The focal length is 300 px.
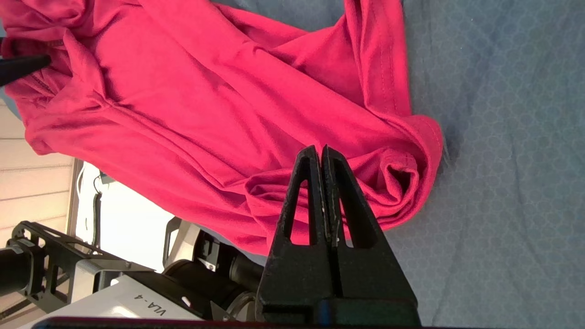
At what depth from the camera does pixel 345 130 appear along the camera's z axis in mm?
205

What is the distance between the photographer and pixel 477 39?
176 millimetres

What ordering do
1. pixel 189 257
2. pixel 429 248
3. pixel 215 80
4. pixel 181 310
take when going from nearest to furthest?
1. pixel 429 248
2. pixel 215 80
3. pixel 181 310
4. pixel 189 257

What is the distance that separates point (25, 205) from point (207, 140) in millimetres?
1394

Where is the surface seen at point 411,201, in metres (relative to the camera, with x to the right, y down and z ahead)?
(0.070, 0.022, 0.176)

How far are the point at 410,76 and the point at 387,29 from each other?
3.6 cm

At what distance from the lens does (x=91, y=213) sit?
1.326 meters

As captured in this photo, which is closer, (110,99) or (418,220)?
(418,220)

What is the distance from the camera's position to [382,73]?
18.6 cm

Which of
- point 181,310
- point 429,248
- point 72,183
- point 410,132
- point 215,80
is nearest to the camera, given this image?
point 410,132

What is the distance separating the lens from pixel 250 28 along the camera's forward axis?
24.0cm

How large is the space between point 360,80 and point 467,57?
65 mm

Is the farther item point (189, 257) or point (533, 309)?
point (189, 257)

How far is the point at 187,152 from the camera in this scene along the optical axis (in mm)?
283

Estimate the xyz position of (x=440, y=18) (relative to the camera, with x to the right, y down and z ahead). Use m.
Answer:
(0.092, -0.093, 0.185)

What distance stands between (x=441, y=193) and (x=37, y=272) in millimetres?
687

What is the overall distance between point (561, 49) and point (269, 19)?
0.187 m

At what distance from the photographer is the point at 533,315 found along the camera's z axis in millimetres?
185

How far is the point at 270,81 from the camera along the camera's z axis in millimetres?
228

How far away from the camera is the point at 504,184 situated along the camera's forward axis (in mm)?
180

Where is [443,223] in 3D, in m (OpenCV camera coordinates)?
(0.102, 0.040, 0.201)

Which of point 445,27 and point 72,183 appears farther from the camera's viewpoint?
point 72,183

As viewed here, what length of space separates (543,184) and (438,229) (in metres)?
0.066
